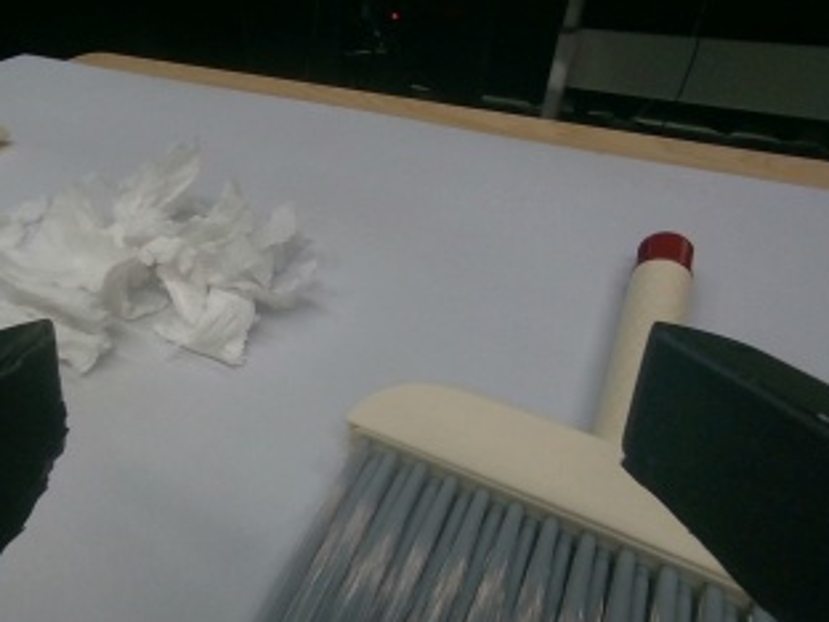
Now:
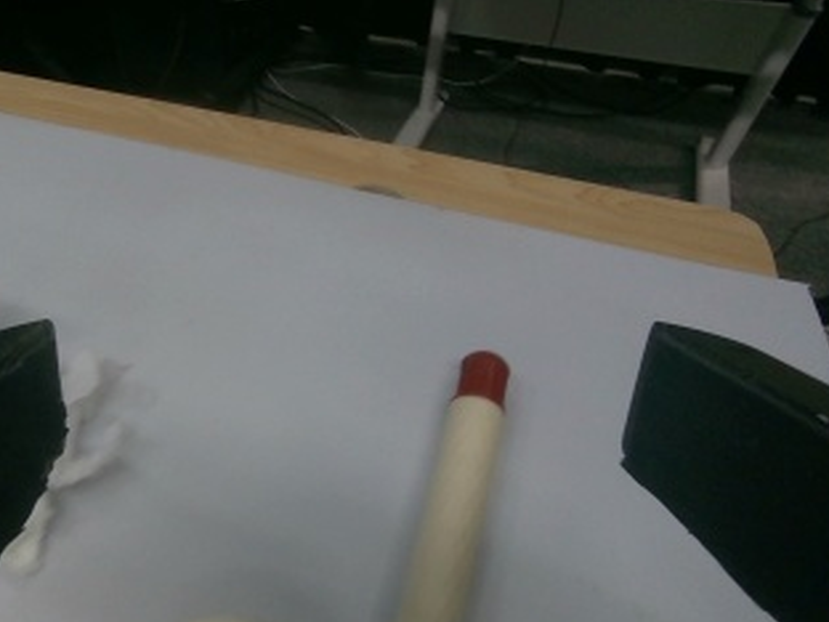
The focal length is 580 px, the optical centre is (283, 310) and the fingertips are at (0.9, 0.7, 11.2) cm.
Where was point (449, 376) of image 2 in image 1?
[624, 263]
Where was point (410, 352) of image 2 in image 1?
[581, 245]
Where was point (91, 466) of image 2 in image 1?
[290, 294]
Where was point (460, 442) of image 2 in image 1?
[650, 293]
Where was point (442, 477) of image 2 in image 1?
[631, 319]
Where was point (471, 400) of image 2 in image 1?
[659, 262]
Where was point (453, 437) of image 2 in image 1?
[640, 290]
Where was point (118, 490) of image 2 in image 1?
[308, 321]
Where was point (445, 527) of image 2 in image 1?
[637, 350]
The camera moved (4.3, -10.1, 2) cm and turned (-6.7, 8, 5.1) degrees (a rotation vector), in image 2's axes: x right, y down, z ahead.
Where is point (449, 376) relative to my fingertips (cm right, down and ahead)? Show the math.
Match in image 1: (624, 263)
Lens distortion: small
Corrected for the turn = (624, 263) rotated by (6.7, -8, -5.1) degrees = (520, 174)
Disparity in y = 174 − 376 = -202 px
Pixels from centre = 174 − 310 = -136 px
Depth = (focal length × move down − pixels from centre × move ahead) / disparity = (580 × (-10.1) − (-136) × 2) / (-202) = (-5858 − (-272)) / (-202) = -5586 / (-202) = 27.7 cm
Right of the camera = (x − centre x) × depth / focal length = (449 − 283) × 27.7 / 580 = 7.9 cm
Down from the camera = (y − centre y) × depth / focal length = (376 − 310) × 27.7 / 580 = 3.2 cm
Offset = (right, down, depth) − fingertips = (7.9, 3.2, 27.7) − (0.9, 0.7, 11.2) = (7.0, 2.5, 16.5) cm
If I closed now, would that point be between the fingertips? no
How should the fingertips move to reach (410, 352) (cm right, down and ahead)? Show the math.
Match in image 1: (581, 245)
Lens distortion: small
Corrected for the turn = (581, 245) rotated by (6.7, -8, -5.1) degrees = (481, 159)
Disparity in y = 159 − 352 = -193 px
Pixels from centre = 159 − 310 = -151 px
Depth = (focal length × move down − pixels from centre × move ahead) / disparity = (580 × (-10.1) − (-151) × 2) / (-193) = (-5858 − (-302)) / (-193) = -5556 / (-193) = 28.8 cm
Right of the camera = (x − centre x) × depth / focal length = (410 − 283) × 28.8 / 580 = 6.3 cm
Down from the camera = (y − centre y) × depth / focal length = (352 − 310) × 28.8 / 580 = 2.1 cm
Offset = (right, down, depth) − fingertips = (6.3, 2.1, 28.8) − (0.9, 0.7, 11.2) = (5.4, 1.4, 17.6) cm
If I closed now, would that point be between the fingertips? no
